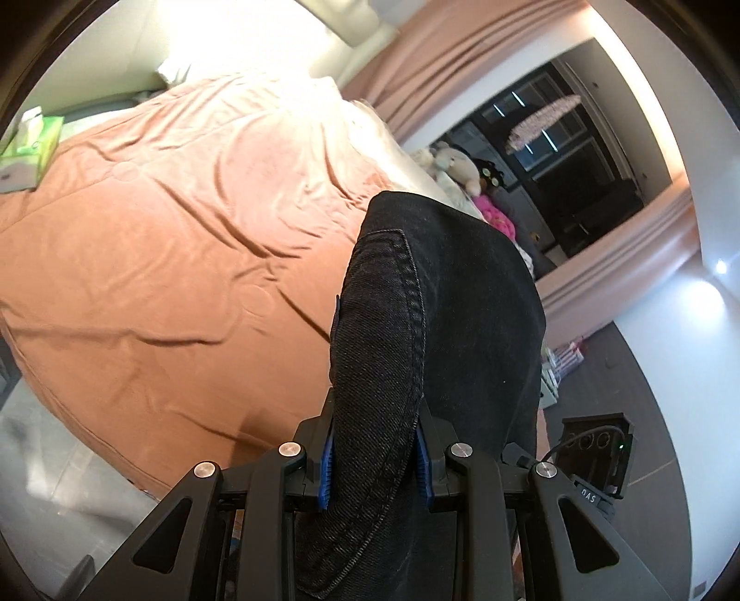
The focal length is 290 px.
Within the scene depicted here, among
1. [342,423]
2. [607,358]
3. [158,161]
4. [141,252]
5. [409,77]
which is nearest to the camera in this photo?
[342,423]

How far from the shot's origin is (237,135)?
39.1cm

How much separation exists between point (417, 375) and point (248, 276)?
13.23 inches

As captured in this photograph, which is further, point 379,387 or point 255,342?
point 255,342

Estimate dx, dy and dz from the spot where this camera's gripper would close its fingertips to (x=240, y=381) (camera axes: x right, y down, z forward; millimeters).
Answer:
(-138, 31, 143)

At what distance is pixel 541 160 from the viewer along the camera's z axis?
1852 millimetres

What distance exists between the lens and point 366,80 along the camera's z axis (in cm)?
110.3

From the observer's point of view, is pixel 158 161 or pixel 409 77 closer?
pixel 158 161

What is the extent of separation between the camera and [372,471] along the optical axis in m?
0.08

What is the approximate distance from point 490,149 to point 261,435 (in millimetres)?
2556

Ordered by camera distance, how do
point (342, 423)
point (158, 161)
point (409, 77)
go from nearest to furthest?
point (342, 423)
point (158, 161)
point (409, 77)

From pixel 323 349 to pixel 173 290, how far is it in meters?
0.22

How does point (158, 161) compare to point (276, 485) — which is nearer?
point (276, 485)

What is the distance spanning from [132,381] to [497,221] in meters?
1.96

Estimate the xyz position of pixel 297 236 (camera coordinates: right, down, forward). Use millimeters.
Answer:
(-140, -158, 513)

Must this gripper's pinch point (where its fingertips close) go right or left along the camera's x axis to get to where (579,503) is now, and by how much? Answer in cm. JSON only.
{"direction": "right", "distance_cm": 5.4}

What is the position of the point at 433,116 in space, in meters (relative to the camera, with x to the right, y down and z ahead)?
(0.342, -1.113, 1.236)

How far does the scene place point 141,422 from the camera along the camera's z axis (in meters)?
0.17

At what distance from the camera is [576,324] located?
1.73 m

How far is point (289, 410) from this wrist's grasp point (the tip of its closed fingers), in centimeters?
20.3

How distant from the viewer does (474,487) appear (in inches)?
2.31

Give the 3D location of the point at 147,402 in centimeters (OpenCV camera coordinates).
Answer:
(-20.1, 7.5, 18.9)

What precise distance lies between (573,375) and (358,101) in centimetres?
229.2

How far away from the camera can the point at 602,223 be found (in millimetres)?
1528

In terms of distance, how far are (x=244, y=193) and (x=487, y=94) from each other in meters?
1.47

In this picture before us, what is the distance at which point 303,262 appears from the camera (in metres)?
0.46

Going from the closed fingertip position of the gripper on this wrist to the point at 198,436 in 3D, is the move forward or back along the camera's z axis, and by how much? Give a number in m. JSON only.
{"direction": "forward", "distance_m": 0.079}
